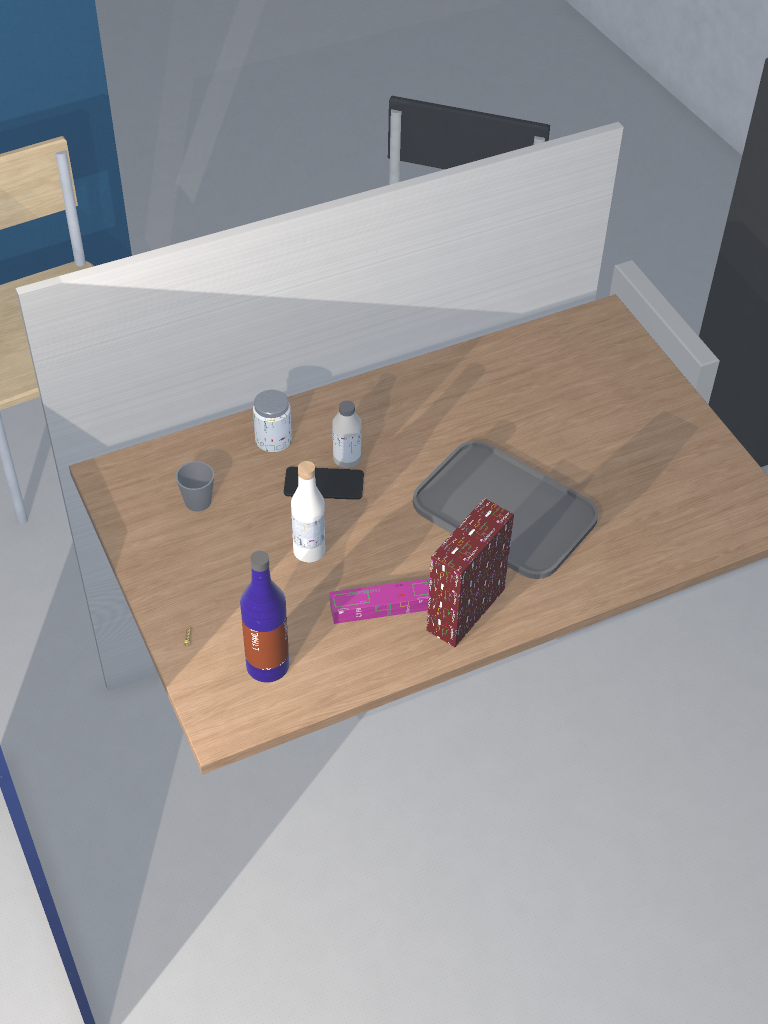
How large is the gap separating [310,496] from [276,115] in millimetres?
2912

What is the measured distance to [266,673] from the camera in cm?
257.9

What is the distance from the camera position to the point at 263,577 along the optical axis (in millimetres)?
2412

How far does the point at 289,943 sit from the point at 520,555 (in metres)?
1.08

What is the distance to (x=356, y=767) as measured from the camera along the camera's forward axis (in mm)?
3532

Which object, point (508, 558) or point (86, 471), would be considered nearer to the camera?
point (508, 558)

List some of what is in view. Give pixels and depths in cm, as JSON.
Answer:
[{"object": "phone", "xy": [329, 482], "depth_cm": 289.3}]

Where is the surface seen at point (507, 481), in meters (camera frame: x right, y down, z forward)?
(0.241, -0.060, 2.909)

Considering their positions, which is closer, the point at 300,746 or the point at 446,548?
the point at 446,548

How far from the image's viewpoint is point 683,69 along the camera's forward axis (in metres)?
5.22

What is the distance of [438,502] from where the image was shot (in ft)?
9.42

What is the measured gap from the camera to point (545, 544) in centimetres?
280.8

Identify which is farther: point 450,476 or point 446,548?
point 450,476

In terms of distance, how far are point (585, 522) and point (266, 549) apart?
60.9 centimetres

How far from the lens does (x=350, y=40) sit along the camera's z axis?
5.53 meters

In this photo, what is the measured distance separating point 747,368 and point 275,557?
175.9 centimetres

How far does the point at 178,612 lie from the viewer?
8.843 ft

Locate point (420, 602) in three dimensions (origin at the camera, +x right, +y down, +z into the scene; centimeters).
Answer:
(6.6, 16.3, 268.3)
